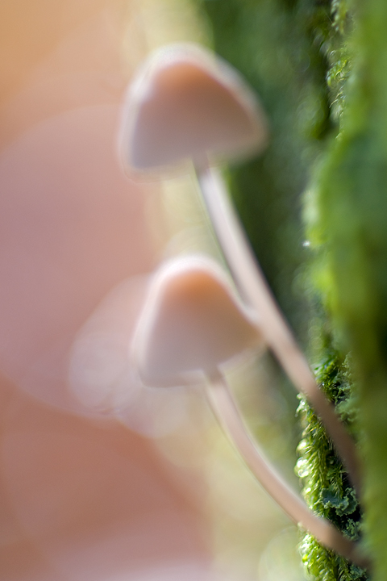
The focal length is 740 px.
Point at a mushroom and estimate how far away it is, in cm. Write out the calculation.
Pixel: (205, 131)
Opposite edges: (160, 51), (356, 486)
Size in pixels = √((356 − 160)² + (486 − 51)²) = 477 px
Real size ≈ 3.6 cm
Distance = focal length × real size ÷ size in pixels = 740 × 3.6 ÷ 477 = 5.6 cm
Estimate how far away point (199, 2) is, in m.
0.067
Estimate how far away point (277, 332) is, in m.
0.049
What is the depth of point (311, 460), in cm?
4.3
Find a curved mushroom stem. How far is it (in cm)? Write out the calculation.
Pixel: (270, 311)
Opposite edges: (195, 165), (359, 492)
Size in pixels = √((359 − 195)² + (492 − 165)²) = 366 px
Real size ≈ 2.5 cm
Distance = focal length × real size ÷ size in pixels = 740 × 2.5 ÷ 366 = 5.1 cm
